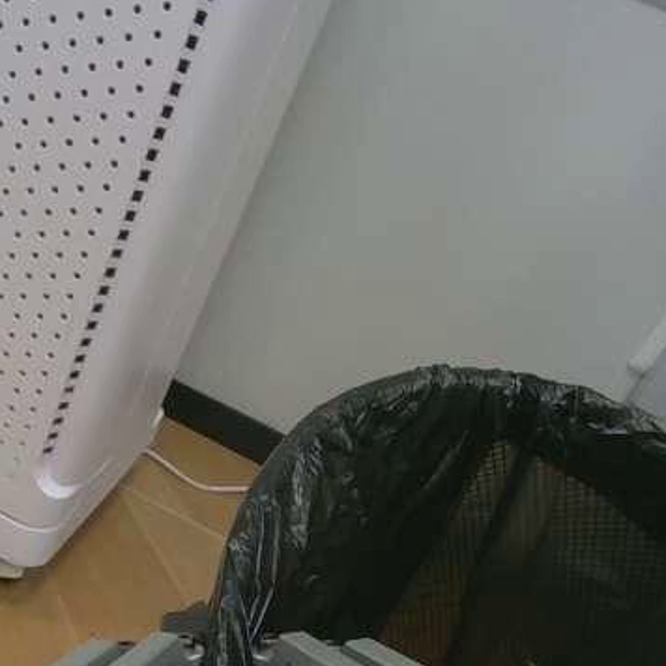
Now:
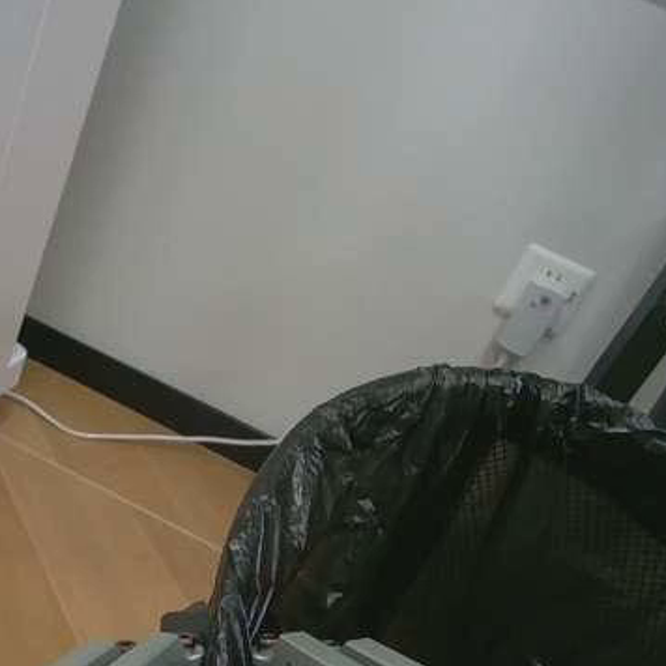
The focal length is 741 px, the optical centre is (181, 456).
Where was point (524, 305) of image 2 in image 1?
[664, 367]
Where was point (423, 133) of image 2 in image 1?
[564, 196]
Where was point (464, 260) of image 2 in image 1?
[600, 321]
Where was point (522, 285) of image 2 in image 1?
[661, 346]
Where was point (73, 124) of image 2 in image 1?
[241, 199]
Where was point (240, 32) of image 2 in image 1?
[379, 95]
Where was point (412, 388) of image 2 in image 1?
on the gripper
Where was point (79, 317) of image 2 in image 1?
[197, 367]
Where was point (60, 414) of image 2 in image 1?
[184, 467]
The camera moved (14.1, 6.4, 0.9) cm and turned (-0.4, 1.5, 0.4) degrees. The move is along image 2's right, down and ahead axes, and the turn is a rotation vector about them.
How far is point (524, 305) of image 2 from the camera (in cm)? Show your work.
In image 1: (664, 367)
Lens distortion: small
With the camera's turn undone = (664, 367) rotated by (0.4, -1.5, -0.4) degrees = (637, 360)
Parallax in x = 637 - 524 = 113 px
Pixels from centre = 637 - 181 = 456 px
Depth = (focal length · move right - pixels from centre · move ahead) / parallax = (741 · 14.1 - 456 · 0.9) / 113 = (10448.1 - 410.4) / 113 = 10037.7 / 113 = 88.8 cm
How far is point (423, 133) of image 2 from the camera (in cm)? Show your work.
In image 1: (564, 196)
Lens distortion: small
With the camera's turn undone = (564, 196) rotated by (0.4, -1.5, -0.4) degrees = (539, 191)
Parallax in x = 539 - 423 = 116 px
Pixels from centre = 539 - 181 = 358 px
Depth = (focal length · move right - pixels from centre · move ahead) / parallax = (741 · 14.1 - 358 · 0.9) / 116 = (10448.1 - 322.2) / 116 = 10125.9 / 116 = 87.3 cm
